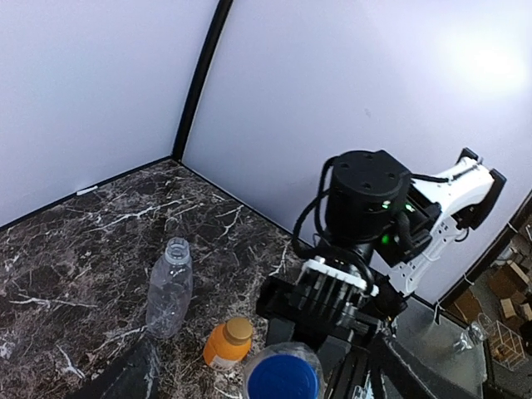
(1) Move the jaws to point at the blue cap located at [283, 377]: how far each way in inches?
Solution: Translate 0.3 in to the right and 0.9 in down.
